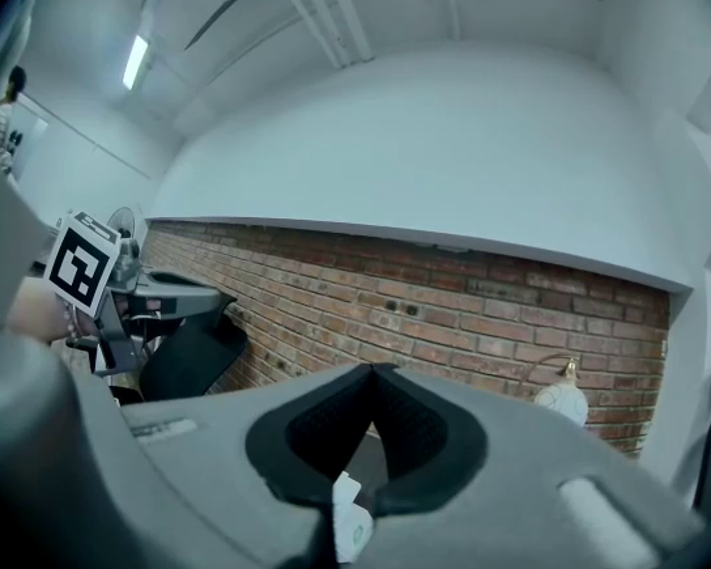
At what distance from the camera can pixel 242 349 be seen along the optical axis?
2.680 ft

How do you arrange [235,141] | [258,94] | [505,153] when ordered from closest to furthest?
[505,153] < [235,141] < [258,94]

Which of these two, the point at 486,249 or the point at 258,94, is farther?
the point at 258,94

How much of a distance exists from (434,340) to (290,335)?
571 mm

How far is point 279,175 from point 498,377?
1.234 metres

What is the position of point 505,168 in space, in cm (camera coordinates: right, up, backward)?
(48.3, 37.2, -46.8)

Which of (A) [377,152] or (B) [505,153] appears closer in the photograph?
(B) [505,153]

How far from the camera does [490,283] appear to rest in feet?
1.839

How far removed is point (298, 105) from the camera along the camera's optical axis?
1.033 metres

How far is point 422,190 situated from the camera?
567 mm

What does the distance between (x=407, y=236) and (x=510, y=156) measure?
466mm

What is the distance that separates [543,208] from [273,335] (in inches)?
43.79

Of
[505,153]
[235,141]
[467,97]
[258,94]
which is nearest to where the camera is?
[505,153]

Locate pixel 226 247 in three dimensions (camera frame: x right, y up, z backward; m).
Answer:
(-0.836, 0.219, -1.159)

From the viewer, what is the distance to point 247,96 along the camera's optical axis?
1667 millimetres

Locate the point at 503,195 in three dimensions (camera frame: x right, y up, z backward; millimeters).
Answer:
(445, 262, -460)

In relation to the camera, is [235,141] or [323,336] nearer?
[323,336]

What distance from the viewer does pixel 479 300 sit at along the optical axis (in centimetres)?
56.7

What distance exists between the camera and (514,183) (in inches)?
17.72

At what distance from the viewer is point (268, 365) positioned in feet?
2.752

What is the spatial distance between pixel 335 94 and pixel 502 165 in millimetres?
1091

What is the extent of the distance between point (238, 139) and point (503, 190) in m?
1.882

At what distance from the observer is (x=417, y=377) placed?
0.094 meters
